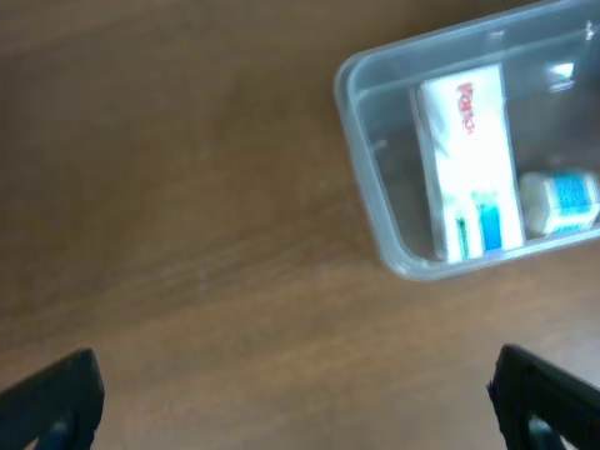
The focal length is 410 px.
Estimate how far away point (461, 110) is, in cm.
25.2
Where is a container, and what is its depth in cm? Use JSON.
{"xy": [565, 45], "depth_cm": 26.3}
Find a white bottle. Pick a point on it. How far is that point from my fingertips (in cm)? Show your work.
Where the fingertips would meet: at (296, 369), depth ≈ 9.5 cm
White bottle: at (570, 199), depth ≈ 25.9 cm
Forward = object depth − fingertip depth = 25.9 − 9.5 = 16.4 cm
Right of the fingertips ≈ 17.5 cm
Down from the fingertips ≈ -5.1 cm
Distance = √(forward² + right² + down²) = √(16.4² + 17.5² + (-5.1)²) = 24.5 cm
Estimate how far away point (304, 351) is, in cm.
29.3
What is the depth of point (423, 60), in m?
0.242
